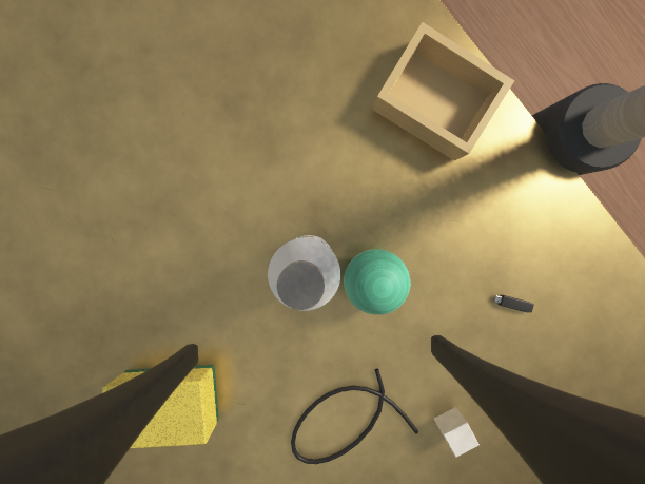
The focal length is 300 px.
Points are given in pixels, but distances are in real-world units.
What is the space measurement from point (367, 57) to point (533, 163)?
8.63 inches

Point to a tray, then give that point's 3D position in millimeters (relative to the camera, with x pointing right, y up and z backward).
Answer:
(442, 93), at (130, 162, -328)

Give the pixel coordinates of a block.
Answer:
(456,431)

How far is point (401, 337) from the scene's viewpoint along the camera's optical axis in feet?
1.127

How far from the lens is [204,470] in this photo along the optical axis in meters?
0.348

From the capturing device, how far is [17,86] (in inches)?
12.80

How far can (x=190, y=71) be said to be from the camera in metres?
0.327

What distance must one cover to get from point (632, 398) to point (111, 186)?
0.645m

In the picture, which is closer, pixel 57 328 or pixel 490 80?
pixel 490 80

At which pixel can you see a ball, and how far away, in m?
[376,282], 0.274 m

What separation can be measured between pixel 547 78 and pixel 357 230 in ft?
3.624

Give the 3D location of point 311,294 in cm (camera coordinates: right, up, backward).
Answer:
(-0.7, -3.3, -18.8)

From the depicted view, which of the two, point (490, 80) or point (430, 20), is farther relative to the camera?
point (430, 20)

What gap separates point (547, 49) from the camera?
0.997 metres

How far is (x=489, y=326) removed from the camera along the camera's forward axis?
0.344 meters

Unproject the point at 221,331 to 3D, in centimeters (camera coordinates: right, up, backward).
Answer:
(-11.6, -10.3, -34.1)

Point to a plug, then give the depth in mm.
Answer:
[513,303], 336 mm

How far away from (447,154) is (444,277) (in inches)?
5.41

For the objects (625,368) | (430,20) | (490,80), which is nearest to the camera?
(490,80)

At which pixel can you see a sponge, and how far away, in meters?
(180,411), 0.304 meters

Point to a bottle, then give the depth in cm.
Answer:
[304,275], 18.7 cm

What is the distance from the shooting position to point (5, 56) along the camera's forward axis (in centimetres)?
32.4

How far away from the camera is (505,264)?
1.118 ft
